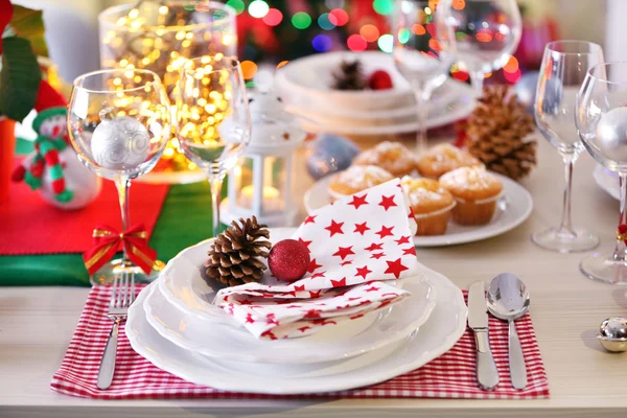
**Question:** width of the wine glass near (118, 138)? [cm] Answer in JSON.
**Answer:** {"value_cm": 9.2}

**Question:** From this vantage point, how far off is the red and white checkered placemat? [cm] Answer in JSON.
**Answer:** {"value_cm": 99.1}

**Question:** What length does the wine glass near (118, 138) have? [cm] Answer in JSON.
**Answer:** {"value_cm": 19.8}

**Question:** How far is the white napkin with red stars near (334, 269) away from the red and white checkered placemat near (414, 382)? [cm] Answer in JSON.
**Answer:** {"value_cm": 13.6}

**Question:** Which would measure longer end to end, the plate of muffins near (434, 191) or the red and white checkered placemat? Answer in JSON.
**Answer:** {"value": "red and white checkered placemat"}

